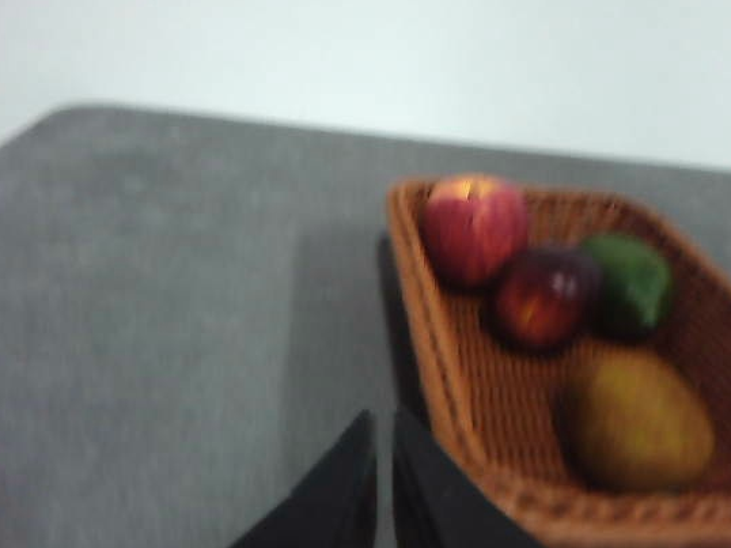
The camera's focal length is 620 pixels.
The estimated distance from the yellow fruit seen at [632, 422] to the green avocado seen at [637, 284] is 12 cm.
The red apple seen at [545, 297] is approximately 5 cm in width.
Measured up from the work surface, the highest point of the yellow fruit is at 6 cm.
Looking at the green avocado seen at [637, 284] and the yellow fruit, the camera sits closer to the yellow fruit.
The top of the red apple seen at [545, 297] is 7 cm above the work surface.
